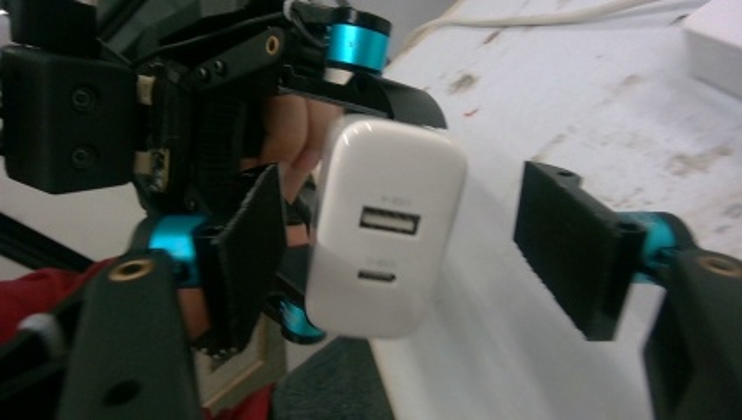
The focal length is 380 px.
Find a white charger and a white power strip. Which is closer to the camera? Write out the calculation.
White charger: pixel (392, 177), depth ≈ 7.3 cm
White power strip: pixel (713, 27), depth ≈ 16.8 cm
Depths: 7.3 < 16.8
Closer to the camera: white charger
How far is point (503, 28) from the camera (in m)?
0.364
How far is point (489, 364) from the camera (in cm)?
16.9
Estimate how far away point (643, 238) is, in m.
0.073
